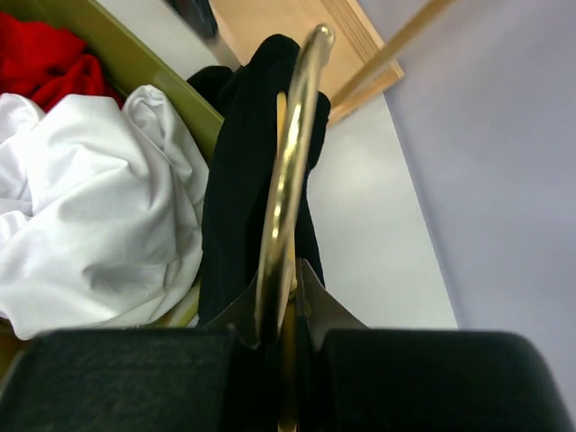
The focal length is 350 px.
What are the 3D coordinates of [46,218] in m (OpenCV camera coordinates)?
(-0.166, -0.001, 0.236)

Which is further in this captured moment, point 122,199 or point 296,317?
point 122,199

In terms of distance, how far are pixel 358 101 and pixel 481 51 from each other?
0.168 m

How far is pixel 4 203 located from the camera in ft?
0.855

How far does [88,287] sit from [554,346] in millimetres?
550

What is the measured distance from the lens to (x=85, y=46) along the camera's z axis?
34.7 centimetres

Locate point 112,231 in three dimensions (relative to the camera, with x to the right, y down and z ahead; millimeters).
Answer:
(-129, 9, 252)

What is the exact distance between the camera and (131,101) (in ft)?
1.102

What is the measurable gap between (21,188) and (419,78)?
53.3cm

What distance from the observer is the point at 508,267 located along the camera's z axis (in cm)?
49.3

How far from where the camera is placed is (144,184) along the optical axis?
275 mm

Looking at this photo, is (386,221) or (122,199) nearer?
(122,199)

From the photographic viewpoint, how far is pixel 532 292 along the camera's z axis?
1.543ft

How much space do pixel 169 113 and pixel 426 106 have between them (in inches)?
15.72

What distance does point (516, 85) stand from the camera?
0.421 m

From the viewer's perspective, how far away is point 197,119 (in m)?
0.348

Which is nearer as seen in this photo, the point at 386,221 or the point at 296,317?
the point at 296,317
